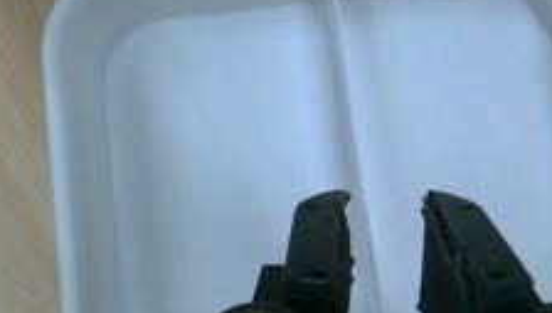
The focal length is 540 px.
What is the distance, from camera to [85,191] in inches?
6.14

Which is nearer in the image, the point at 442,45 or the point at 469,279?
the point at 469,279

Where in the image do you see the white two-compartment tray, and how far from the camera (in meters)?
(65, 154), 0.148 meters

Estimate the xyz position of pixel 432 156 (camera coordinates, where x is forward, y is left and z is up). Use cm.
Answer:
(16.7, -5.0, 0.0)

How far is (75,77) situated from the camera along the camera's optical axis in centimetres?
16.2

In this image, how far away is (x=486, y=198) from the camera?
163mm

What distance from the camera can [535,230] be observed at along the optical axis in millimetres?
159

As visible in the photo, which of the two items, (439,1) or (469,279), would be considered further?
(439,1)

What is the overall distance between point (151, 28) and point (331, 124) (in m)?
0.066

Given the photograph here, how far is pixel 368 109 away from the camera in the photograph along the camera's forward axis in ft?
0.565

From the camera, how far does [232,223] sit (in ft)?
0.554

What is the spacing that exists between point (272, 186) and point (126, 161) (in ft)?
0.152

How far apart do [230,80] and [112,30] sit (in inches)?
1.56

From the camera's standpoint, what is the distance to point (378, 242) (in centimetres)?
16.3

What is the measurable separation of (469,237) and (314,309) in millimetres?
28

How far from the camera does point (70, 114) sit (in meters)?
0.156

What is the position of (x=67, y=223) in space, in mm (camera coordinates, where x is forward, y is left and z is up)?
(144, 53, -18)

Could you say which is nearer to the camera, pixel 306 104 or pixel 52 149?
pixel 52 149
